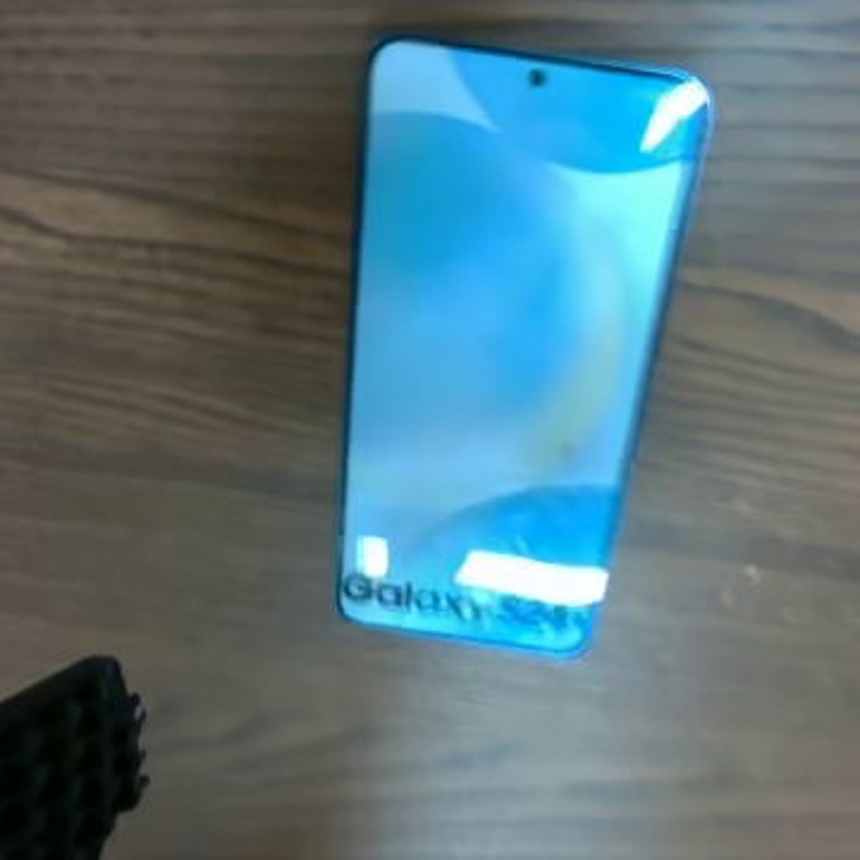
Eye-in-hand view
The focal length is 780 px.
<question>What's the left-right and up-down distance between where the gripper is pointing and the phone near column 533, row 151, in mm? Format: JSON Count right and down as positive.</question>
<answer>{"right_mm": 4, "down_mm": -53}</answer>
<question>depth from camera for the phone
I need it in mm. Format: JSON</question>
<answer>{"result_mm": 168}</answer>
